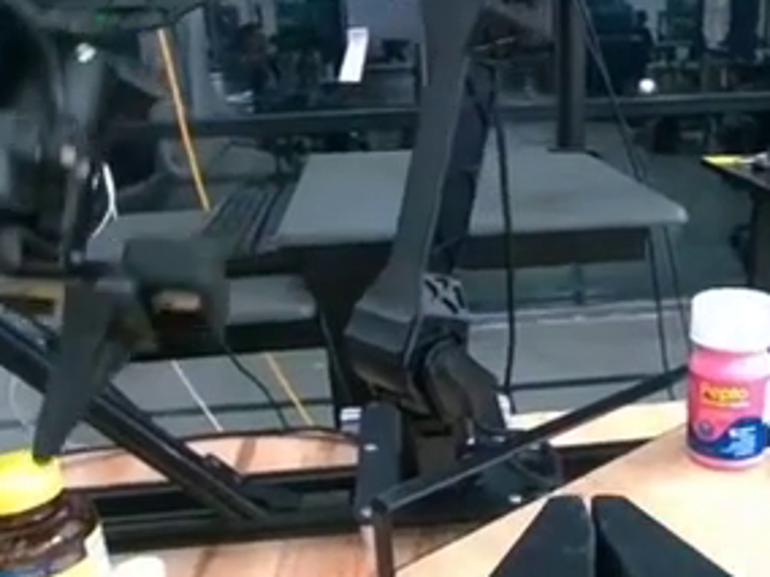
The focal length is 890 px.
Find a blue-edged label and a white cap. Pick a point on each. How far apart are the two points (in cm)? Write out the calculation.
Blue-edged label: at (725, 442), depth ≈ 40.8 cm
White cap: at (736, 312), depth ≈ 39.5 cm
Difference across the image ≈ 5.9 cm
Depth difference = 40.8 − 39.5 = 1.3 cm
Total distance = √(difference across the image² + depth difference²) = √(5.9² + 1.3²) = 6.0 cm
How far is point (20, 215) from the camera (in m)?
0.364
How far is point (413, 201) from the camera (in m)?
0.600
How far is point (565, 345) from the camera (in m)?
3.371
